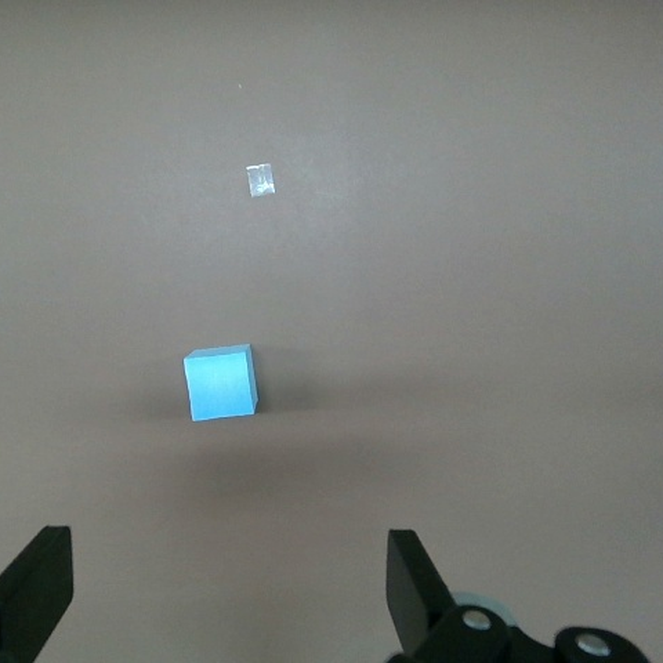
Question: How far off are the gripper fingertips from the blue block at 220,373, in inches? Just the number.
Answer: 13.0

